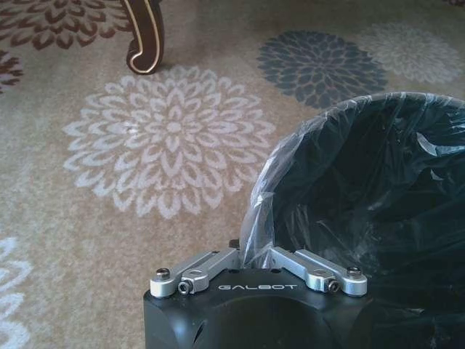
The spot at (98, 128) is 0mm above the floor.
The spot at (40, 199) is 0mm above the floor.
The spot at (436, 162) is 326mm above the floor.
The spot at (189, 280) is 354mm above the floor.
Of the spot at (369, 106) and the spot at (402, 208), the spot at (402, 208) is lower.
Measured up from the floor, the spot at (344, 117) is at 358mm.
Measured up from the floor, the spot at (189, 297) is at 353mm.
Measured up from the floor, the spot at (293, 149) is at 352mm.
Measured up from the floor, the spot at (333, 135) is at 348mm.
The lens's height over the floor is 477mm.
